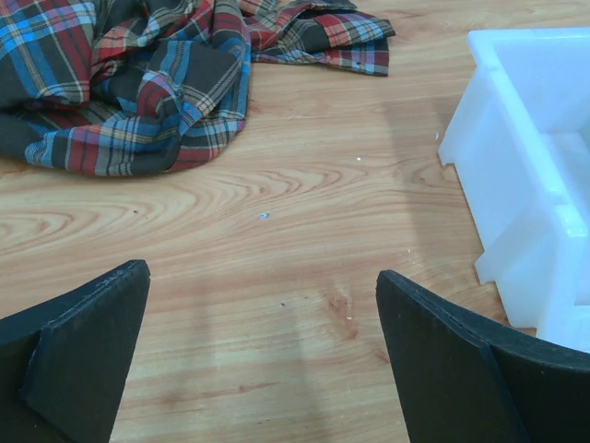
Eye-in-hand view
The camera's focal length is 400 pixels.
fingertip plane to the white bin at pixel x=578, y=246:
17 mm.
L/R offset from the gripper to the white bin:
Right: 128 mm.
